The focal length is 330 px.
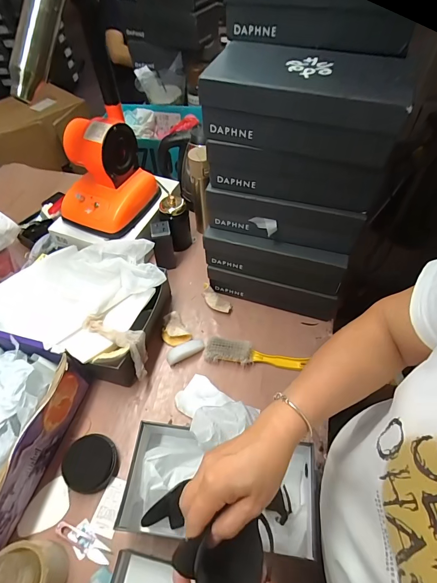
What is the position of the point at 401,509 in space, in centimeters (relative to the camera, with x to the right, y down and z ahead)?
(14.7, 17.5, 26.4)

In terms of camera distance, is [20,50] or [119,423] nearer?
[20,50]

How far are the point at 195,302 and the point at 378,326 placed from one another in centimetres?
49.7

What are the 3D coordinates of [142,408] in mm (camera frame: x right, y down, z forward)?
(-154, 237, 667)

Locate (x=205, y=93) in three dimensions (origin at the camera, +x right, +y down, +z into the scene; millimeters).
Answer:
(-19, -293, 487)

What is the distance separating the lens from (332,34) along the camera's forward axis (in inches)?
23.07

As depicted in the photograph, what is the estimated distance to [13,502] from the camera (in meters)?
0.522

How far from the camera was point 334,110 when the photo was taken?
0.448 metres

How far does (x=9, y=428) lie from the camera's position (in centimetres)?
53.3

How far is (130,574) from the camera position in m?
0.515

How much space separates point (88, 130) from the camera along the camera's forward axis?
70.9 centimetres

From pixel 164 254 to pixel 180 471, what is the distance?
0.480 meters

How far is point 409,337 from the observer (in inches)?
14.55

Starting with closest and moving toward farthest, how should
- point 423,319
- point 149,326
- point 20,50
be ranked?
1. point 423,319
2. point 20,50
3. point 149,326

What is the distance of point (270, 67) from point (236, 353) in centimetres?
51.2

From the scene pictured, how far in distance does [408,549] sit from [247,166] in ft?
1.763

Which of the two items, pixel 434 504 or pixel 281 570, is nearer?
pixel 434 504

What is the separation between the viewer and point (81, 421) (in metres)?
0.655

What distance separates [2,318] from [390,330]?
715 millimetres

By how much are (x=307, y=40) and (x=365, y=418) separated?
604 mm

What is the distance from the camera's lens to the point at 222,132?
0.537m

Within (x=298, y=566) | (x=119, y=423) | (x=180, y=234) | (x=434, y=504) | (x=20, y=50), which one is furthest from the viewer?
(x=180, y=234)

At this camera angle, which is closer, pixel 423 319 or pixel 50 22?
pixel 423 319
